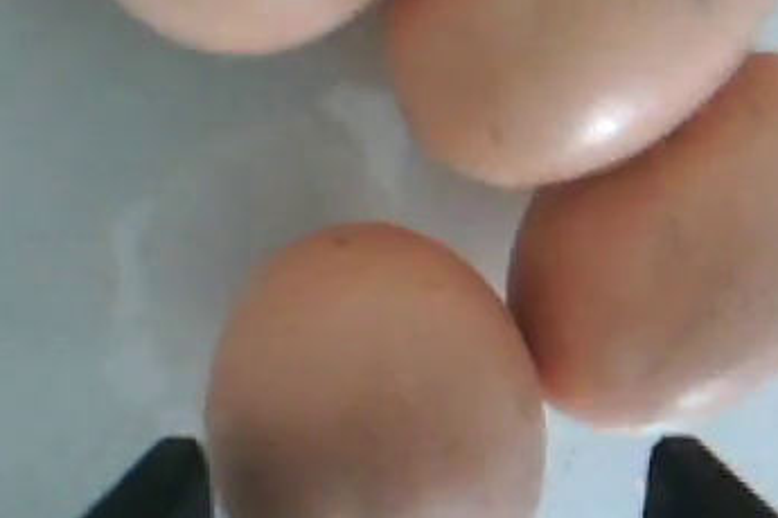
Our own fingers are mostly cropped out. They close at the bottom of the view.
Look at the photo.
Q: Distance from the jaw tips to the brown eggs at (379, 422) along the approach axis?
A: 0.6 cm.
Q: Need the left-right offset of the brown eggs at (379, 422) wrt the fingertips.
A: Left: 0.7 cm.
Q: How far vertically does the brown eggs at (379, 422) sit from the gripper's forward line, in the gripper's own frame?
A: Up: 0.8 cm.
